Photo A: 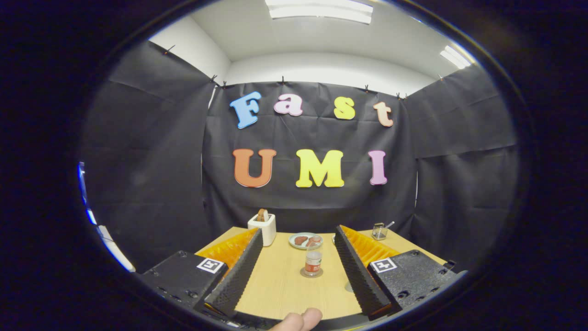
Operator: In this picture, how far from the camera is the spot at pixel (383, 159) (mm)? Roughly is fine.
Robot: Estimated at 1064 millimeters.
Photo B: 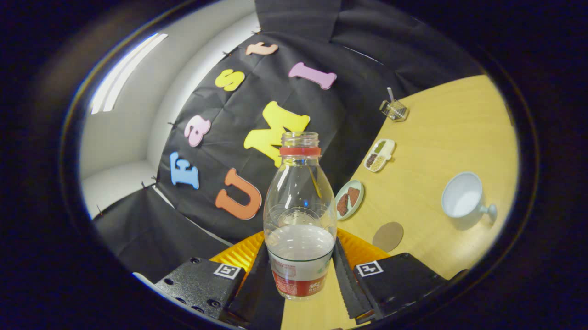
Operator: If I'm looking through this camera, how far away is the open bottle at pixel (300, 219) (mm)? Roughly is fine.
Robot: About 93 millimeters.
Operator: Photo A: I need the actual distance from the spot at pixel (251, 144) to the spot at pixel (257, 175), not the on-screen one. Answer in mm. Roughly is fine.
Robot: ~263 millimeters
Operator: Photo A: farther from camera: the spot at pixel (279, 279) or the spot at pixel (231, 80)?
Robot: It would be the spot at pixel (231, 80).
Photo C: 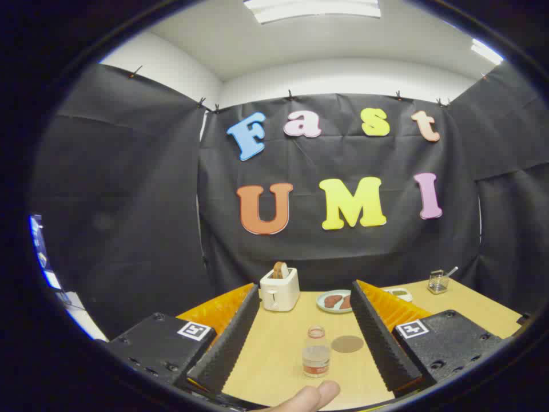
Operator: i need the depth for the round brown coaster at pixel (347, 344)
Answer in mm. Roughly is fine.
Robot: Looks like 359 millimeters.
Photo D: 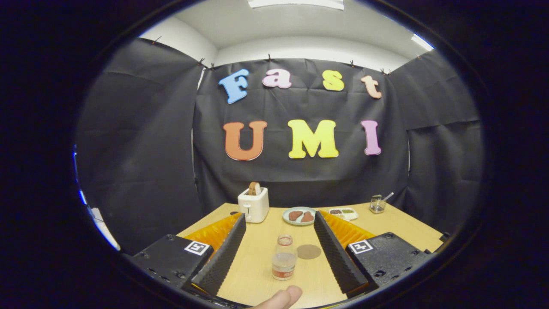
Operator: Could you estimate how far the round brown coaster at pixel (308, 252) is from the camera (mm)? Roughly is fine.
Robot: 380 millimeters.
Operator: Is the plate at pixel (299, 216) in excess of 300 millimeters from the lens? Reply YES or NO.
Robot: YES
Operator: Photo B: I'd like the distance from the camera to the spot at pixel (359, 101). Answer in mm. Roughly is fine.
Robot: It's roughly 726 millimeters from the lens.
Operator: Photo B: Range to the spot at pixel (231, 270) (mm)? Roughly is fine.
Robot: Somewhere near 62 millimeters.
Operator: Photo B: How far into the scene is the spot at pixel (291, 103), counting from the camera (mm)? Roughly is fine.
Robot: Its depth is about 764 millimeters.
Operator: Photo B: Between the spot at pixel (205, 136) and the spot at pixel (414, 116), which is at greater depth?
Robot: That's the spot at pixel (205, 136).
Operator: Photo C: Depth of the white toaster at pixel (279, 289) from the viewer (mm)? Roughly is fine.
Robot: I'd estimate 648 millimeters.
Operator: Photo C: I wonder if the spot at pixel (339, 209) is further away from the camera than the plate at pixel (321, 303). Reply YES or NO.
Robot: YES
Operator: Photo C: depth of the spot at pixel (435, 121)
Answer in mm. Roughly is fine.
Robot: The spot at pixel (435, 121) sits about 815 millimeters away.
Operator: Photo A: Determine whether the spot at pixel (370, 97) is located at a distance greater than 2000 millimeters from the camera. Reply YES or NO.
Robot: NO
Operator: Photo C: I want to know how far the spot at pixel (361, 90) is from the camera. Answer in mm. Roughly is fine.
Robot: 1036 millimeters.
